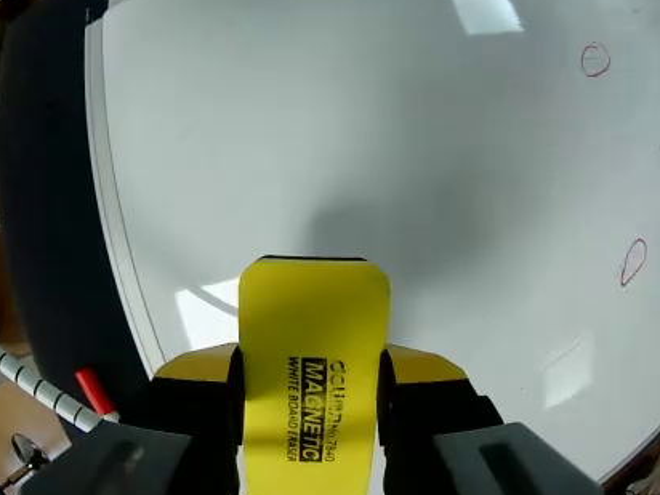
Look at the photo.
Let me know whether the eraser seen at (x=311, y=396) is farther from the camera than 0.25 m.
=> No
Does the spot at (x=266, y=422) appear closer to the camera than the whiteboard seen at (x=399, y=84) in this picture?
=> Yes
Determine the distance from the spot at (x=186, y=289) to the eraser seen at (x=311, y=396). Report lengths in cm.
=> 12
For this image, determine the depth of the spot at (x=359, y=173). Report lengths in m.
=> 0.18
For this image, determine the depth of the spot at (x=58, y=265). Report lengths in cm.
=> 19
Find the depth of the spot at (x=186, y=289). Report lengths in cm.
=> 19
